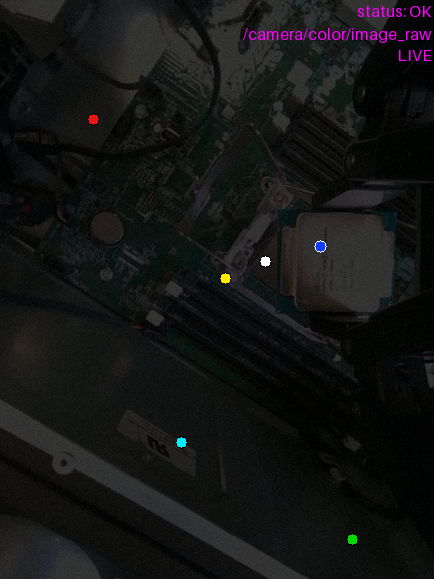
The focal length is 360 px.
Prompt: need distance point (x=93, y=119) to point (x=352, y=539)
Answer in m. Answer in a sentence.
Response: It comes to 0.27 metres.

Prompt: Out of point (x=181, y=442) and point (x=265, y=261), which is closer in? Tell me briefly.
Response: Closer: point (x=181, y=442)

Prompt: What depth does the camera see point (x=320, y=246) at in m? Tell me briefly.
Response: Close to 0.14 metres.

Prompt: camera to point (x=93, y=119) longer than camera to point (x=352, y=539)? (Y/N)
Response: Y.

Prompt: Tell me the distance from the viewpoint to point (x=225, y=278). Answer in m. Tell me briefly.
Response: About 0.22 metres from the camera.

